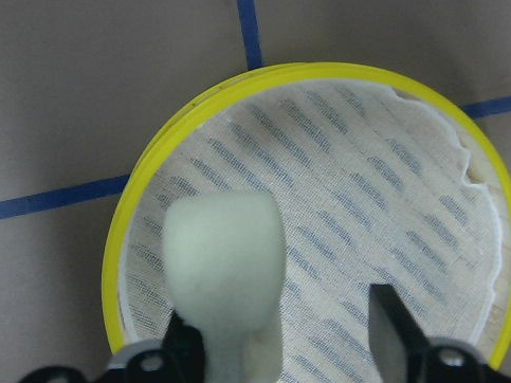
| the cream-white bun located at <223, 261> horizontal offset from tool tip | Left by 1.9 cm |
